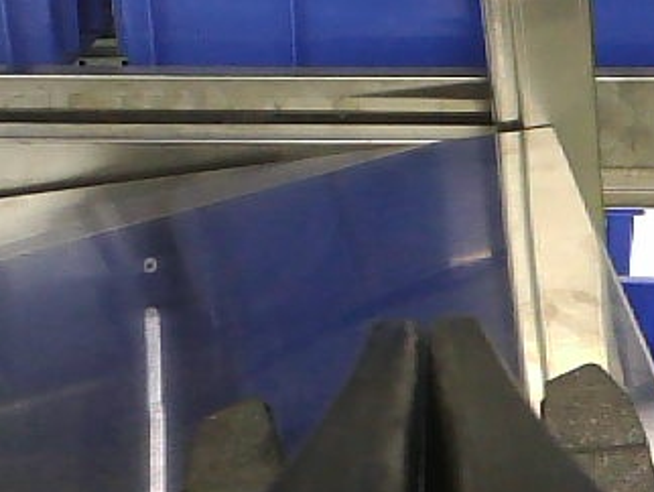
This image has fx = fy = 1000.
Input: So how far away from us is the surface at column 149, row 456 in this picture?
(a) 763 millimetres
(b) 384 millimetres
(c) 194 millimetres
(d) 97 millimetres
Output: b
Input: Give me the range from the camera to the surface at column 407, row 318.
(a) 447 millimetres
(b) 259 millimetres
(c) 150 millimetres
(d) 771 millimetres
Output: a
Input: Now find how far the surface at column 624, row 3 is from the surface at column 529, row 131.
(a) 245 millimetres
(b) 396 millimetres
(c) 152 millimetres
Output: c
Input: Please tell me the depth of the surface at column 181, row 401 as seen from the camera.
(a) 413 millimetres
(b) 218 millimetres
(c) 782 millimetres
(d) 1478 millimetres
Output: a
